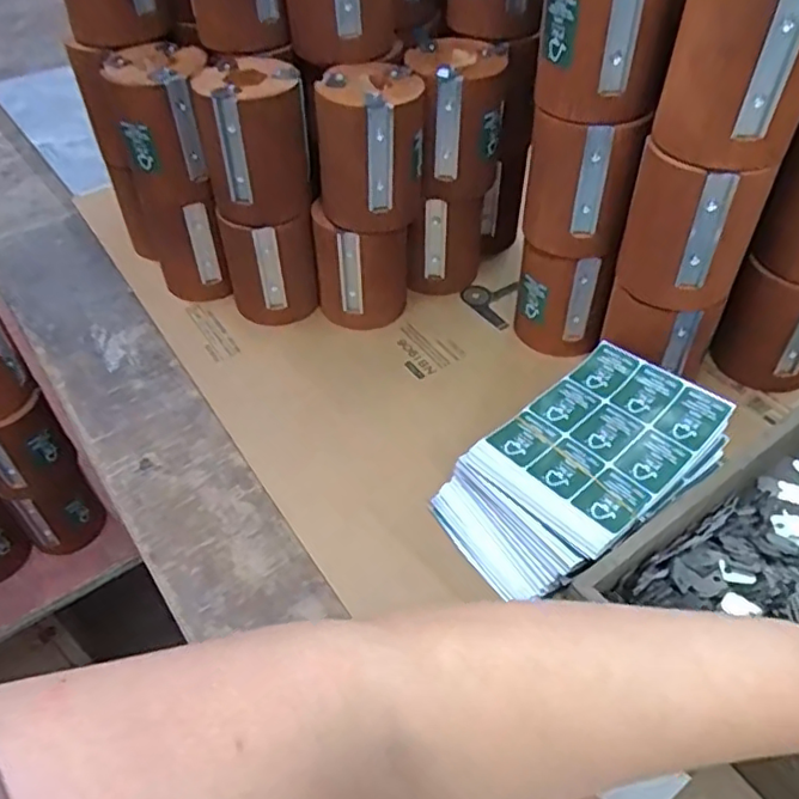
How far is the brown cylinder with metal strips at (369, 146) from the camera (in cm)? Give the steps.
Edges: (369, 62), (369, 233)
Real size ~ 13.1 cm
Size in the image = 233 - 62 = 171 px
Focal length ~ 680 px
Depth = focal length * real size / size in the image = 680 * 13.1 / 171 = 52.1 cm
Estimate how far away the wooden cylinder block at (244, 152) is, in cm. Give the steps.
Edges: (243, 55), (265, 227)
Real size ~ 13.5 cm
Size in the image = sqrt((265 - 243)**2 + (227 - 55)**2) = 173 px
Depth = focal length * real size / size in the image = 680 * 13.5 / 173 = 53.1 cm
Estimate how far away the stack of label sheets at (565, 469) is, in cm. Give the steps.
Edges: (466, 560), (689, 381)
Real size ~ 19.2 cm
Size in the image = sqrt((689 - 466)**2 + (560 - 381)**2) = 286 px
Depth = focal length * real size / size in the image = 680 * 19.2 / 286 = 45.7 cm
